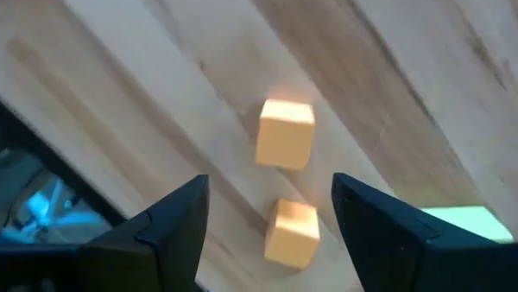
range to the brightly pale block located at [292, 241]	7.0 inches
the brightly pale block located at [292, 241] in-plane end effector correction	0.7 inches to the right, then 2.7 inches down
